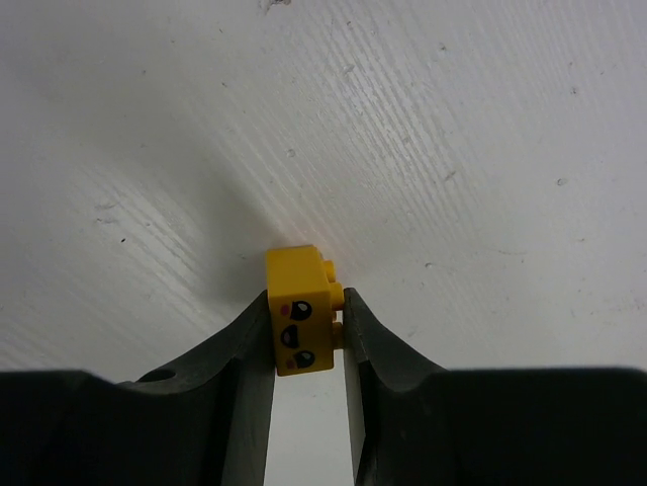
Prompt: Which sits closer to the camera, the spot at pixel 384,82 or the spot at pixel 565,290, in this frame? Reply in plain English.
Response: the spot at pixel 384,82

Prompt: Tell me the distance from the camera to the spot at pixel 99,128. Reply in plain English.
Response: Its depth is about 0.118 meters.

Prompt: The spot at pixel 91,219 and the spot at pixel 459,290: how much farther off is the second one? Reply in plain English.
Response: Looks like 0.043 meters.

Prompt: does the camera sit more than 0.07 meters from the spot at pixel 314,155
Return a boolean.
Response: true

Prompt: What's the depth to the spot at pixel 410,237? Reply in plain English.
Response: I'd estimate 0.155 meters.

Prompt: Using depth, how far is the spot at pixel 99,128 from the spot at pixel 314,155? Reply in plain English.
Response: It's about 0.066 meters.

